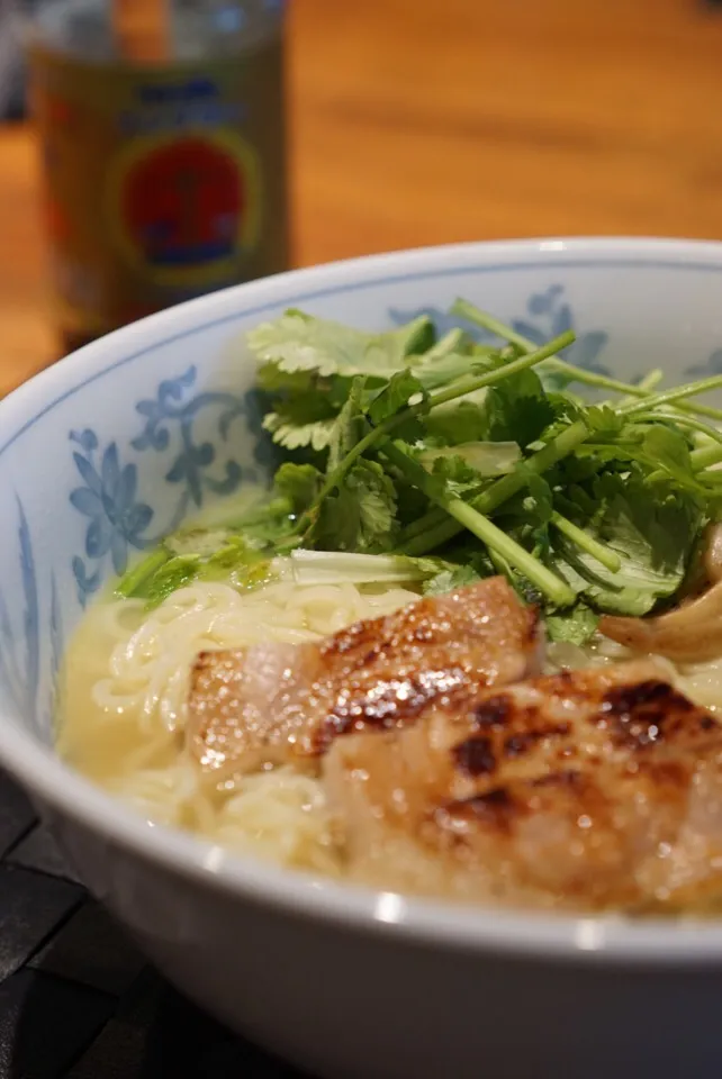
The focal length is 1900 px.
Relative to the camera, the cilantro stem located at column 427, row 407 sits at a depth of 0.39 m.
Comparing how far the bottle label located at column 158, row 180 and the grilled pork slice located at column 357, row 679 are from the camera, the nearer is the grilled pork slice.
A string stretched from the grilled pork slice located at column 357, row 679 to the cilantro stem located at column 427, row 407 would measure 0.07 m.
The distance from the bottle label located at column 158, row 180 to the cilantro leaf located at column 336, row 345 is 0.13 m.
